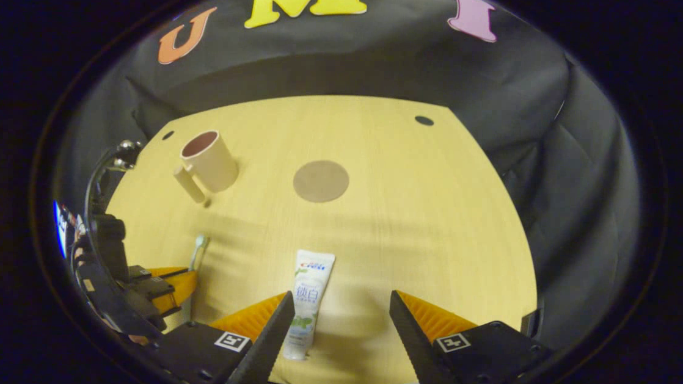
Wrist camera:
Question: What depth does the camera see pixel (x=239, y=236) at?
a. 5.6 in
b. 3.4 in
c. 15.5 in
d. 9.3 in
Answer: d

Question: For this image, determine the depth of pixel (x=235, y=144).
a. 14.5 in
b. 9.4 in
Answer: a

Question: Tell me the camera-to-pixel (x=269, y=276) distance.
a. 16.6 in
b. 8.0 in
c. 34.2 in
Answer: b

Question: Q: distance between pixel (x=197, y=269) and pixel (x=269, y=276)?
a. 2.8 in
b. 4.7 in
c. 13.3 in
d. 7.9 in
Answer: b

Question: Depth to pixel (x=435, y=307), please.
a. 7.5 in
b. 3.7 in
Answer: b

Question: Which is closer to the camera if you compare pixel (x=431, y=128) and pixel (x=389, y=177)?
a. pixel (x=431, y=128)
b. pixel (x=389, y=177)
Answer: b

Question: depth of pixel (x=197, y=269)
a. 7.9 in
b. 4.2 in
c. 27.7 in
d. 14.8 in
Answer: a

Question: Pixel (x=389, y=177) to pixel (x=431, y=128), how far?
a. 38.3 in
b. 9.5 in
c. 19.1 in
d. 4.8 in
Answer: b

